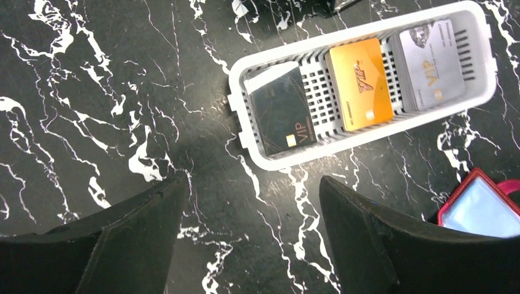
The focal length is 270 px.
Direction in the image for moving the dark card located at (273, 86) to the card holder located at (479, 211)? Answer up or down. Format: JSON

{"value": "down"}

Can you tell me if the card holder located at (479, 211) is right or left of the orange credit card located at (354, 59) in this shot? Format: JSON

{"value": "right"}

Find the orange credit card located at (354, 59) in the image. Is the dark card located at (273, 86) to the right or left of it? Format: JSON

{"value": "left"}

Does pushing the gripper 70 millimeters ahead make its fingertips overshoot the orange credit card located at (354, 59)? Format: JSON

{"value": false}

